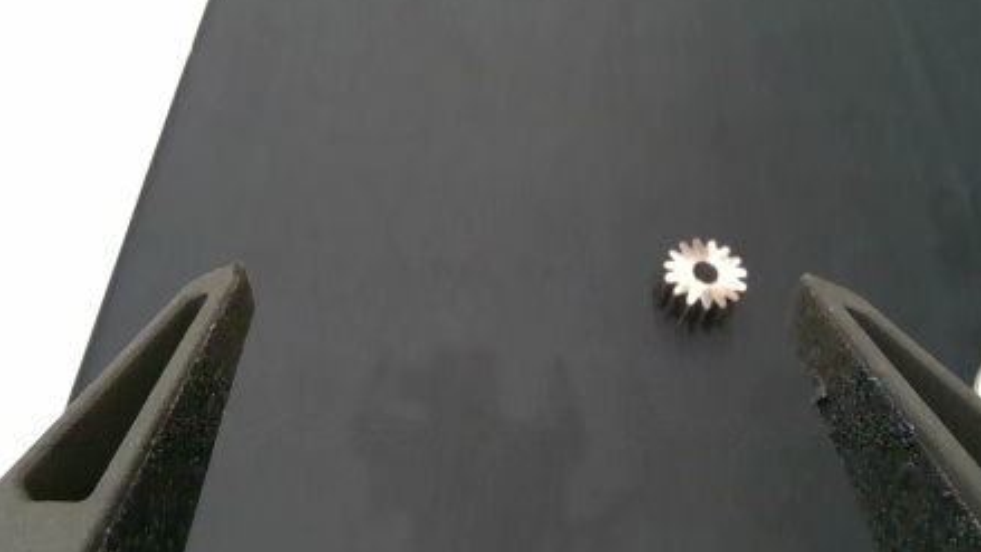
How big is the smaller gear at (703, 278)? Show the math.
Real size ~ 5.3 cm
Edge pixels: (695, 321), (712, 240)
Size in the image = sqrt((712 - 695)**2 + (321 - 240)**2) = 83 px
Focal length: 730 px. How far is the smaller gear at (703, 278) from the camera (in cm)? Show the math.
Depth = focal length * real size / size in the image = 730 * 5.3 / 83 = 46.6 cm
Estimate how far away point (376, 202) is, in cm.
50.4
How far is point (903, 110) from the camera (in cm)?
55.8
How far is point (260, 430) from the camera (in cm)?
42.0
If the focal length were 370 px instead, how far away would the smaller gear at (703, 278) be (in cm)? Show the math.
Depth = focal length * real size / size in the image = 370 * 5.3 / 83 = 23.6 cm
